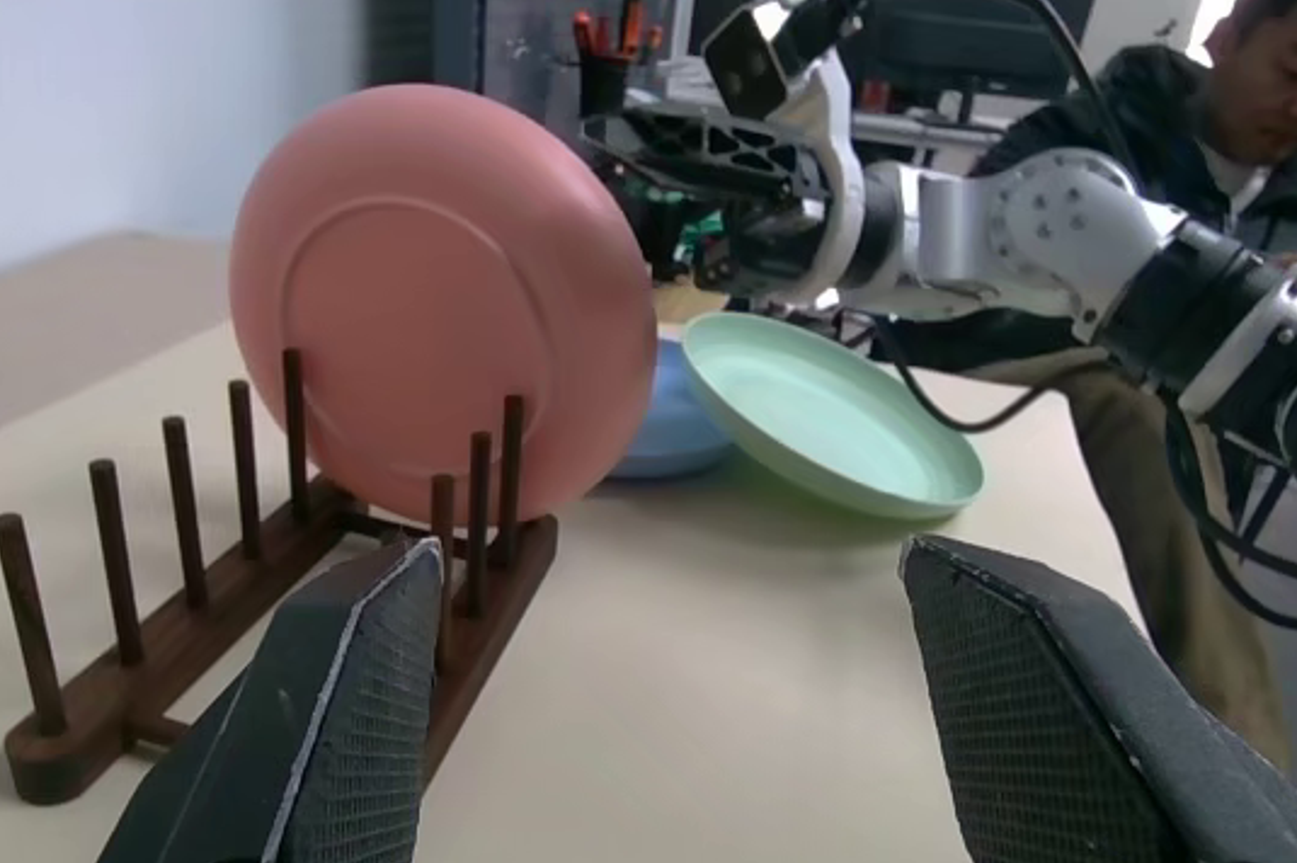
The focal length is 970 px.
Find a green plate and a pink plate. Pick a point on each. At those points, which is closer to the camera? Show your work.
Green plate: pixel (827, 408), depth ≈ 62.8 cm
Pink plate: pixel (432, 301), depth ≈ 37.0 cm
Comparison: 37.0 < 62.8
Answer: pink plate
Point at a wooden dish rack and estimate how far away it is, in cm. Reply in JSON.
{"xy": [246, 607], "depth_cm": 37.6}
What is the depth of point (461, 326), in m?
0.371
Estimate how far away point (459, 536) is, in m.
0.422
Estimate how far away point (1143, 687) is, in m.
0.069
